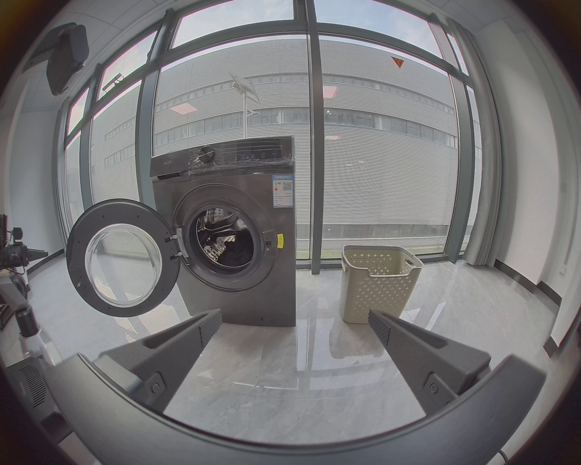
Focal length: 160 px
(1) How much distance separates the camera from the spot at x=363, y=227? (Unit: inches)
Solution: Close to 45.1 in.
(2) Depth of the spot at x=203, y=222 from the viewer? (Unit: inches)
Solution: Approximately 23.3 in.
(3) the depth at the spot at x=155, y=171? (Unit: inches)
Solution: That's 18.7 in.
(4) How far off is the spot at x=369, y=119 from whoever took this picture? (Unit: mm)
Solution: It's roughly 880 mm from the lens.
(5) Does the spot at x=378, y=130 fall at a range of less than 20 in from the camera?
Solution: no
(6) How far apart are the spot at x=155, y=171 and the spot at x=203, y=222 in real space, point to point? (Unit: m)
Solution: It's about 0.290 m.
